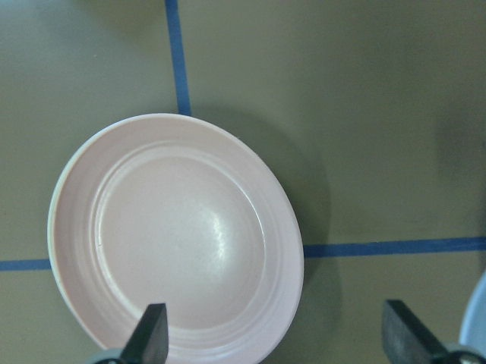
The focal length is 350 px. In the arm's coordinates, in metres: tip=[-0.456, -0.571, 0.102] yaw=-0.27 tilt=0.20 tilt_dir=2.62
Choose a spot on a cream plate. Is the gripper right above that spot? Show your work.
Cream plate: pixel (169, 214)
Where the gripper would land: (288, 256)
Error right in the picture ~ -0.095 m
Error up in the picture ~ 0.028 m
Picture right, in the arm's axes = (cos(yaw), sin(yaw)) = (cos(-0.27), sin(-0.27)) = (0.964, -0.267)
Picture up, in the arm's axes = (-sin(yaw), cos(yaw)) = (0.267, 0.964)
Move = error right * picture right + error up * picture up = -0.095 * (0.964, -0.267) + 0.028 * (0.267, 0.964) = (-0.084, 0.052) m
New position = tip + move = (-0.456, -0.571) + (-0.084, 0.052) = (-0.540, -0.519) m
Length of the move = sqrt((-0.084)**2 + 0.052**2) = 0.099 m
Lined up (within 0.02 m)? 0.099 >= 0.02, so no
